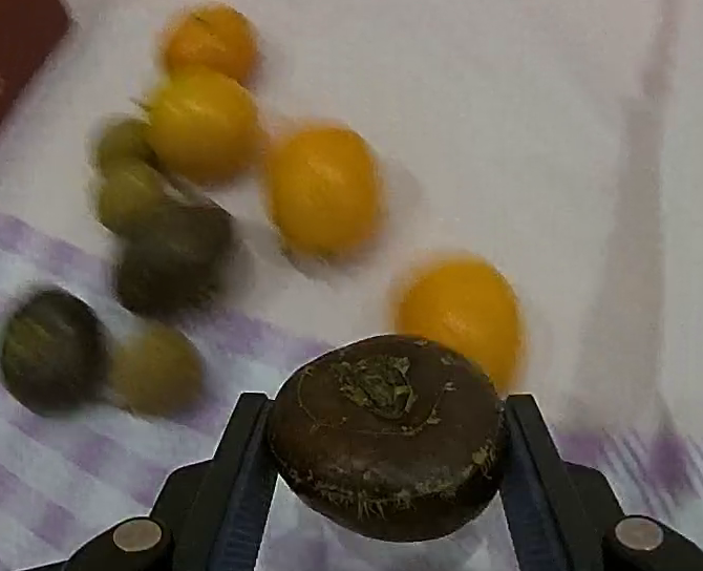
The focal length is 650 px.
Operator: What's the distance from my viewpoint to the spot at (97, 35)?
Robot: That's 268 mm.
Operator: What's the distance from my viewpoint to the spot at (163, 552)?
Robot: That's 78 mm.
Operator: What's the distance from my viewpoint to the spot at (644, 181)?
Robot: That's 195 mm.
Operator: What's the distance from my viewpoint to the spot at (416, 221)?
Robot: That's 201 mm.
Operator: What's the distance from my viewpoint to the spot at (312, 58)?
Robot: That's 241 mm.
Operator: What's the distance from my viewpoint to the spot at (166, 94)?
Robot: That's 198 mm.
